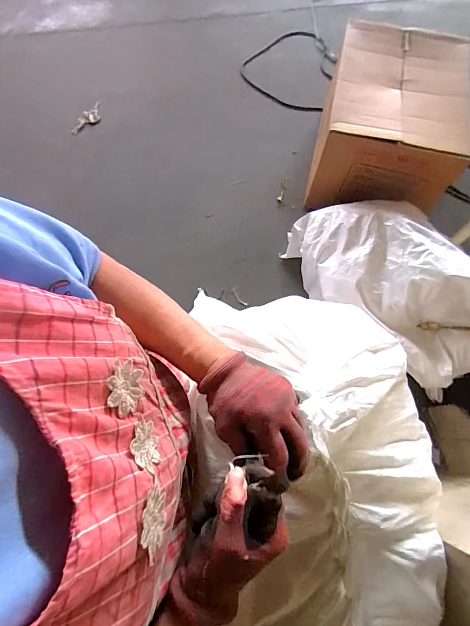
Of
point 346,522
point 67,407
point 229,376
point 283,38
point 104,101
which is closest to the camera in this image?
point 67,407

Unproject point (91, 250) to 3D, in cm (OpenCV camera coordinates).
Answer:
(-14.6, -6.5, 33.1)

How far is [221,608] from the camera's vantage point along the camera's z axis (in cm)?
25.5

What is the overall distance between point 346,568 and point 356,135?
1127 millimetres

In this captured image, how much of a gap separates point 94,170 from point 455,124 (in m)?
1.937

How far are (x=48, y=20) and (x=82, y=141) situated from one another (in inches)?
23.33

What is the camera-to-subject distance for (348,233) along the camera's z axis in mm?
1058

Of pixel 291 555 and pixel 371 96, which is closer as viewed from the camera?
pixel 291 555

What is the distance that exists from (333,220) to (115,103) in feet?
4.870

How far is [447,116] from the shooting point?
3.341 ft

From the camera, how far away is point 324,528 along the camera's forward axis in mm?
371

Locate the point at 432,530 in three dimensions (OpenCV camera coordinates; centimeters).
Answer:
(24.5, 26.9, 41.0)

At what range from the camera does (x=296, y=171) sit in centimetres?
141.6

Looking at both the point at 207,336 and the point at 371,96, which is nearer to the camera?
the point at 207,336

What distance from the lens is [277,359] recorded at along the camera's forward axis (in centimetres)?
39.9

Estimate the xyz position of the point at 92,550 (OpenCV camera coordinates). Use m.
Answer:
(-0.076, 0.126, 0.181)

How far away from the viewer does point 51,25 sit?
170.8cm

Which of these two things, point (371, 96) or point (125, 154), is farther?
point (125, 154)

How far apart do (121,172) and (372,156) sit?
1.545m

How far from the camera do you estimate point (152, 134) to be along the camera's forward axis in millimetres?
1834

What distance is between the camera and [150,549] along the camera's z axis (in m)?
0.224

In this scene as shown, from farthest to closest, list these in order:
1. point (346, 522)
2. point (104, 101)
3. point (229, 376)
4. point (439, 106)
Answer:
point (104, 101)
point (439, 106)
point (346, 522)
point (229, 376)

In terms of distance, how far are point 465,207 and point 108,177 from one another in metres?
1.979
